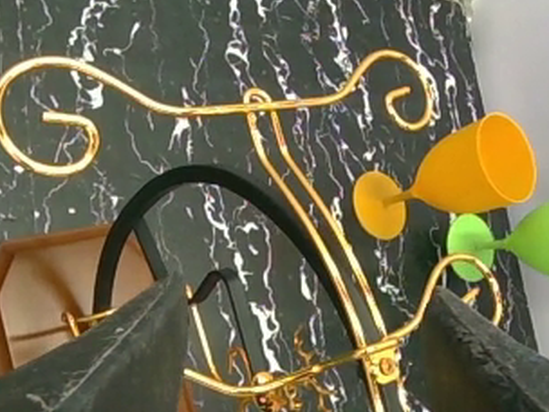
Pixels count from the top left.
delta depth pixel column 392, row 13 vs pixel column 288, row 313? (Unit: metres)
0.209
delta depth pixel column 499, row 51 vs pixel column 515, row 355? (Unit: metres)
0.851
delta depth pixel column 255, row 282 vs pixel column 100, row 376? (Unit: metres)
0.534
